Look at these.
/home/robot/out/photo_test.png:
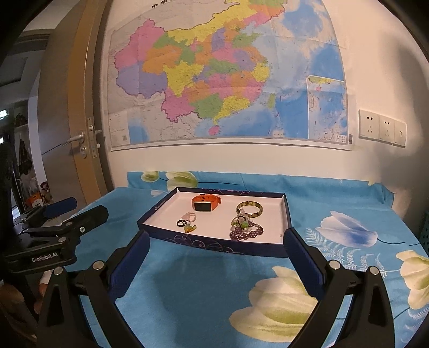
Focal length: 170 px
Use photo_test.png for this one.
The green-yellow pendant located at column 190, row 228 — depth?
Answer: approximately 327 millimeters
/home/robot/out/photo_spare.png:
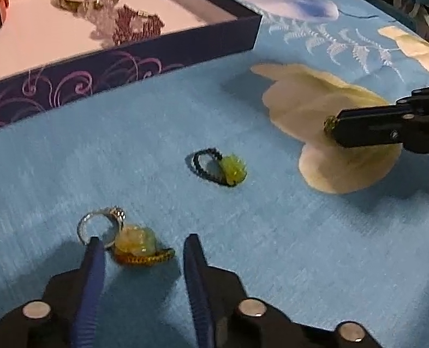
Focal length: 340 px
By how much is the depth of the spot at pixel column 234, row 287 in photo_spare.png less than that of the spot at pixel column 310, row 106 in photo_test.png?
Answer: 273 millimeters
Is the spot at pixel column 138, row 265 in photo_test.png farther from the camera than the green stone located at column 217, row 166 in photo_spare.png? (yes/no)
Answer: no
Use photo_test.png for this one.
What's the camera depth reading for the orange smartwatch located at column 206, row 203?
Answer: approximately 382 millimeters
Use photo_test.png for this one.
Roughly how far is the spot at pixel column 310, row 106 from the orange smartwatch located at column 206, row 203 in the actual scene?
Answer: approximately 388 millimeters
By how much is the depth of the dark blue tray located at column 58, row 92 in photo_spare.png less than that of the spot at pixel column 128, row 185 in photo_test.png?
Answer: 460 millimeters
